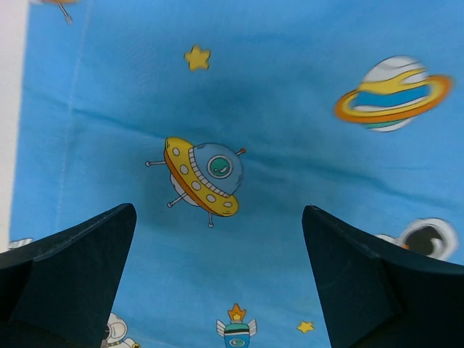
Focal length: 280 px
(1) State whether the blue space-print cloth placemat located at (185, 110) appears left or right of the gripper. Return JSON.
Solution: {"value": "left"}
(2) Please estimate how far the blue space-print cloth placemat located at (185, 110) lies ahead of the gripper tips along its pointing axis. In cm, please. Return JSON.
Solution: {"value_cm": 5.1}
